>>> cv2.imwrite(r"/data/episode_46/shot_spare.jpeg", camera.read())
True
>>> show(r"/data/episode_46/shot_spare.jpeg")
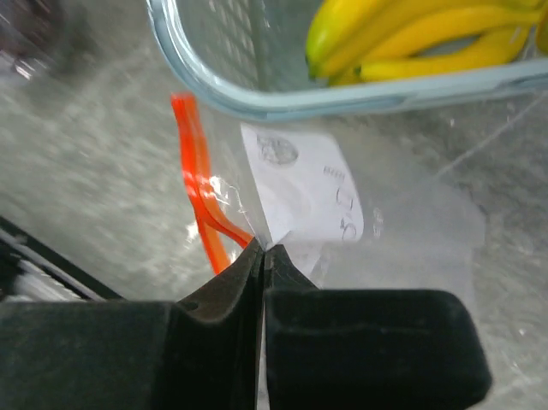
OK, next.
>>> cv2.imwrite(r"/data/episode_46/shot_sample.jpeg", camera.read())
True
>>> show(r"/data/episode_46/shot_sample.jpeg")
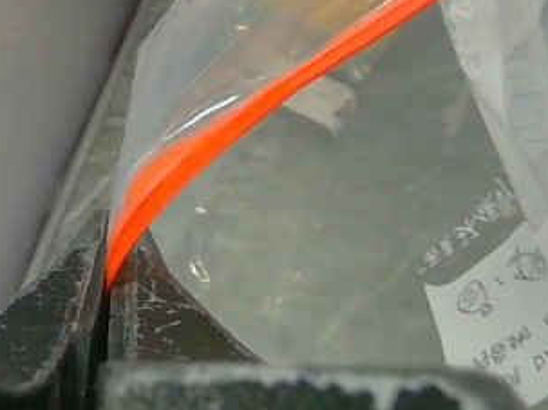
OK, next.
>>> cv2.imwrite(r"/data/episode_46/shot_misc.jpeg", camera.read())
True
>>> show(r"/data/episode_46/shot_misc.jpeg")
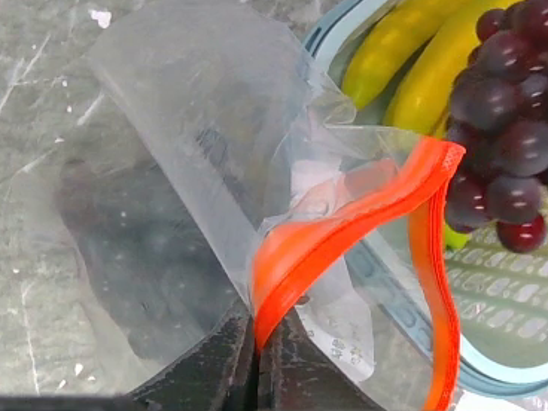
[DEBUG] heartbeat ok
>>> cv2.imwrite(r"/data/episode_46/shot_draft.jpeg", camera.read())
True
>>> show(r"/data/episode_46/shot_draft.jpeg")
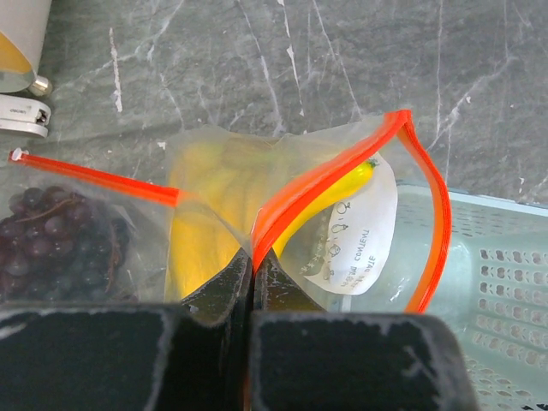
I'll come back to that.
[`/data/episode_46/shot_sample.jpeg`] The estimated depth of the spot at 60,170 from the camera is 61 cm.
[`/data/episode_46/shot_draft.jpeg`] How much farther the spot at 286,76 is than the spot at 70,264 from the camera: 8 cm.
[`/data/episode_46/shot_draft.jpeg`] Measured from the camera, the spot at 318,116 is 45 cm away.
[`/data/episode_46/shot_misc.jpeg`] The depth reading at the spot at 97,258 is 37 cm.
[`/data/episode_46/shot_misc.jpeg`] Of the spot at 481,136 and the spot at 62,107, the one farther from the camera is the spot at 62,107.
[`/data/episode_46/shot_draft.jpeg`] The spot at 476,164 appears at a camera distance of 49 cm.
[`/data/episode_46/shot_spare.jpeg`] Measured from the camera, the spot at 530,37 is 31 cm away.
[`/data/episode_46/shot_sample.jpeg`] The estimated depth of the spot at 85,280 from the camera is 10 cm.
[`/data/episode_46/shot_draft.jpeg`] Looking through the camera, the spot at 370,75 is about 47 cm away.
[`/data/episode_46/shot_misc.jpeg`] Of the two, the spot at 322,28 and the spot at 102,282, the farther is the spot at 102,282.
